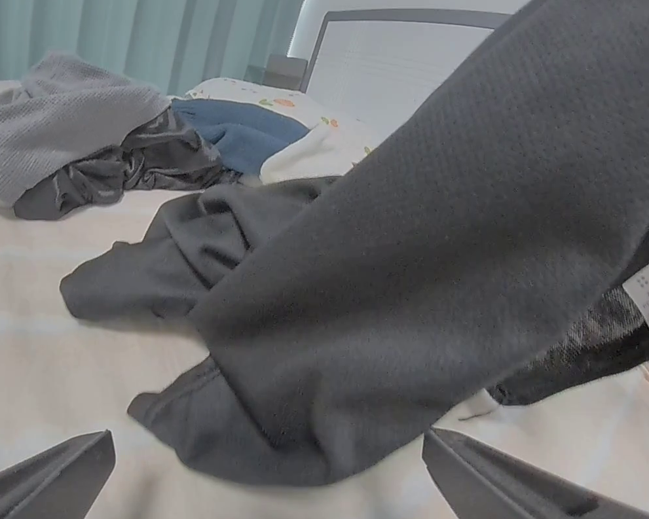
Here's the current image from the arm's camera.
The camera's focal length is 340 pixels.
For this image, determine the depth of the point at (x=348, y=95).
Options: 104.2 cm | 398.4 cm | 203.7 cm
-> 104.2 cm
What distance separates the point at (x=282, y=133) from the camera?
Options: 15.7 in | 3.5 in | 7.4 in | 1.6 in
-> 15.7 in
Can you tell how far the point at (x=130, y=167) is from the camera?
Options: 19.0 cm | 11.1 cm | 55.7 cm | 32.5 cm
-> 32.5 cm
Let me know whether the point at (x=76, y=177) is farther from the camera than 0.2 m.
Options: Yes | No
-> Yes
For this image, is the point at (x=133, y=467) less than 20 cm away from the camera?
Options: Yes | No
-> Yes
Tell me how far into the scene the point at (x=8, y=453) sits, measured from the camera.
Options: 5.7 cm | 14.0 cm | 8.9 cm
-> 8.9 cm
